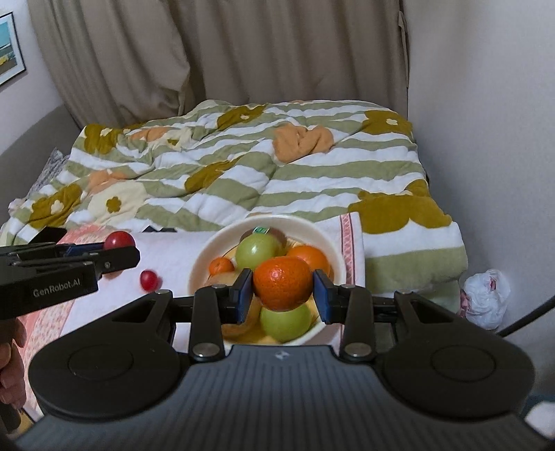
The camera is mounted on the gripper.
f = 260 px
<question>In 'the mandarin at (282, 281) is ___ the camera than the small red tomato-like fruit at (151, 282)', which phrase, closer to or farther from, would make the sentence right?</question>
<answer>Closer to</answer>
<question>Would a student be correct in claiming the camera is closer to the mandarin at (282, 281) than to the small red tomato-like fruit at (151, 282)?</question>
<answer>Yes</answer>
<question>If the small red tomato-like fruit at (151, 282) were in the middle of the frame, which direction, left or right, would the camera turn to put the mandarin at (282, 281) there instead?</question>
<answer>Right</answer>
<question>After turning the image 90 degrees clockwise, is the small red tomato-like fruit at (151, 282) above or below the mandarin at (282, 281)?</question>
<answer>Above</answer>
